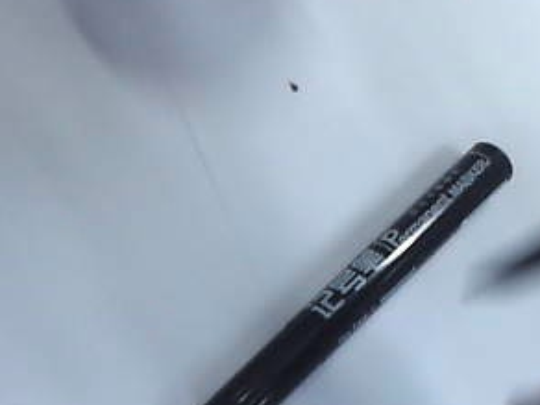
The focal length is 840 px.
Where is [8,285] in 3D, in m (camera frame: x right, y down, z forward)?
(-0.072, 0.023, 0.236)

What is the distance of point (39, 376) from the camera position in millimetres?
234

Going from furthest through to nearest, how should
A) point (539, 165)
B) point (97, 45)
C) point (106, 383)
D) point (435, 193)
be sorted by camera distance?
point (539, 165)
point (435, 193)
point (97, 45)
point (106, 383)

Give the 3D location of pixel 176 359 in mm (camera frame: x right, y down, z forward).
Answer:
(-27, 46, 249)

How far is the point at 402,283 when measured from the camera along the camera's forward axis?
27.2 cm

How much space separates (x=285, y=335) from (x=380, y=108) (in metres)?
0.09

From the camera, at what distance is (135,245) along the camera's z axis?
9.94 inches

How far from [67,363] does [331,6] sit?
0.15m

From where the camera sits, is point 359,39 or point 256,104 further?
point 359,39

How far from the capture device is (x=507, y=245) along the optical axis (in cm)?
30.4

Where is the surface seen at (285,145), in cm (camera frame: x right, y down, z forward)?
(0.5, -1.9, 27.9)

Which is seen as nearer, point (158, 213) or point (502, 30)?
point (158, 213)

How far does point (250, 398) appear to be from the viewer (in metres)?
0.24

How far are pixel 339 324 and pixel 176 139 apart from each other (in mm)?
77

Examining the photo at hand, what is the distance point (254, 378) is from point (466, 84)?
14.3 centimetres

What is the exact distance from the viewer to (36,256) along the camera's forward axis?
0.24m

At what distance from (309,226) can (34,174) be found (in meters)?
0.09

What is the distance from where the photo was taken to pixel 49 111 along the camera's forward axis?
25.2 centimetres

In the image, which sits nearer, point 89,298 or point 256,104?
point 89,298

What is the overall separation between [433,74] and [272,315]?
0.369 feet

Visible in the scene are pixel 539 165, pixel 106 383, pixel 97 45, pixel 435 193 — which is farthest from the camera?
pixel 539 165

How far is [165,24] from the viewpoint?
273 millimetres

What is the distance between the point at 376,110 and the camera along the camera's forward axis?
0.30 m
